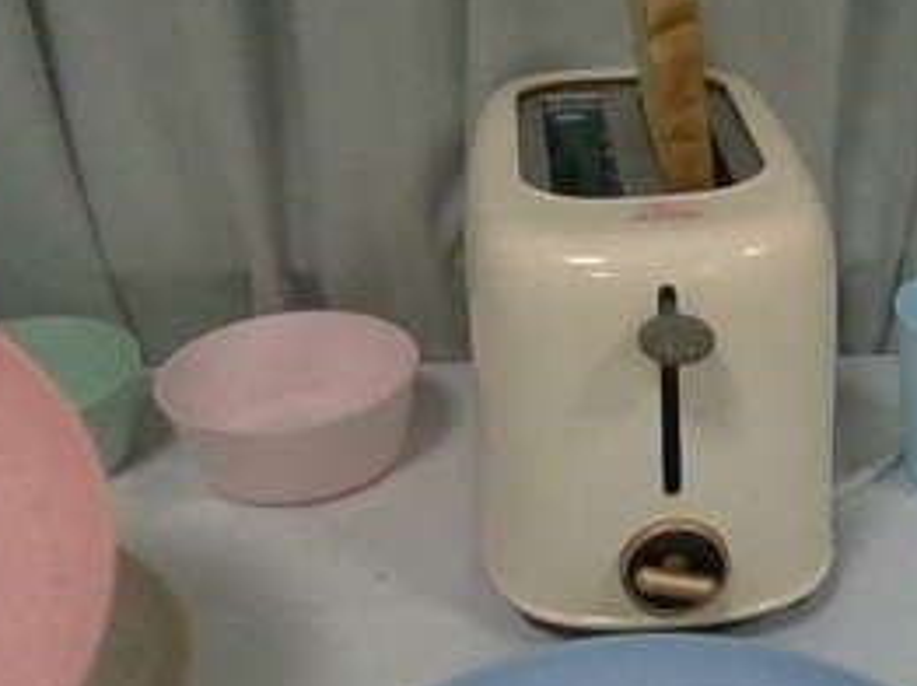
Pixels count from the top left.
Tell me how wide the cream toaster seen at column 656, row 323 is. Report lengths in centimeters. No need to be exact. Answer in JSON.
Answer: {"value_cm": 12}
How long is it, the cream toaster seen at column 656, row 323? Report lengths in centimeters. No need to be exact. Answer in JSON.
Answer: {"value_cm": 19}
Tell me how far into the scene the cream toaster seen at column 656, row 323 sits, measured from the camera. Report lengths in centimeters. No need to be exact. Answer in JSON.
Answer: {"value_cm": 44}
